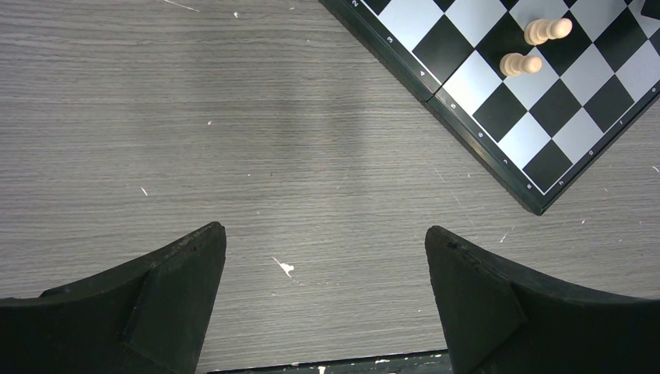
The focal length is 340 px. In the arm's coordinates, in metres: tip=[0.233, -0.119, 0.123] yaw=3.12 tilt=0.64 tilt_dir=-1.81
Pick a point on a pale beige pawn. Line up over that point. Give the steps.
Pale beige pawn: at (544, 29)
Spot straight below the gripper: (303, 176)
Offset right in the picture ≈ 0.154 m
Offset up in the picture ≈ 0.100 m
Picture right, in the arm's axes = (cos(yaw), sin(yaw)) = (cos(3.12), sin(3.12)) = (-1.000, 0.022)
Picture up, in the arm's axes = (-sin(yaw), cos(yaw)) = (-0.022, -1.000)
Move = offset right · picture right + offset up · picture up = 0.154 · (-1.000, 0.022) + 0.100 · (-0.022, -1.000) = (-0.156, -0.097) m
New position = tip + move = (0.233, -0.119) + (-0.156, -0.097) = (0.077, -0.216) m
Length of the move = √((-0.156)² + (-0.097)²) = 0.184 m
Lined up to begin with (within 0.02 m)? 0.184 ≥ 0.02, so no
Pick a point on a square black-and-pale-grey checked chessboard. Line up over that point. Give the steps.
Square black-and-pale-grey checked chessboard: at (539, 121)
Spot straight below the gripper: (303, 176)
Offset right in the picture ≈ 0.175 m
Offset up in the picture ≈ 0.041 m
Picture right, in the arm's axes = (cos(yaw), sin(yaw)) = (cos(3.12), sin(3.12)) = (-1.000, 0.022)
Picture up, in the arm's axes = (-sin(yaw), cos(yaw)) = (-0.022, -1.000)
Move = offset right · picture right + offset up · picture up = 0.175 · (-1.000, 0.022) + 0.041 · (-0.022, -1.000) = (-0.176, -0.037) m
New position = tip + move = (0.233, -0.119) + (-0.176, -0.037) = (0.057, -0.156) m
Length of the move = √((-0.176)² + (-0.037)²) = 0.180 m
Lined up to begin with (within 0.02 m)? 0.180 ≥ 0.02, so no
